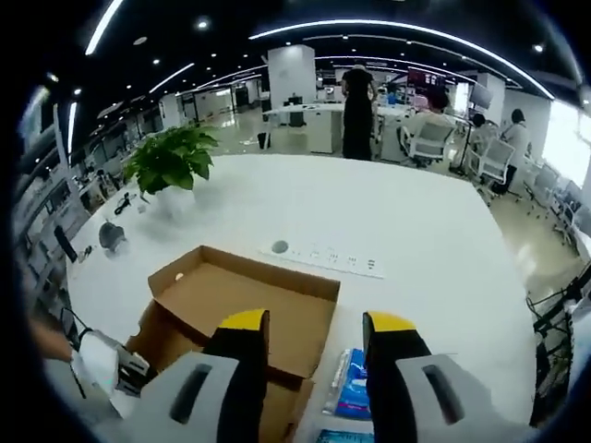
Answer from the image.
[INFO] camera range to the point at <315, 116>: 9 ft.
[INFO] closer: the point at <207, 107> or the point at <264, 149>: The point at <264, 149>.
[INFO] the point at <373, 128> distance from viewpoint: 8 ft.
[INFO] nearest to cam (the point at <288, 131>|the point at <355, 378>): The point at <355, 378>.
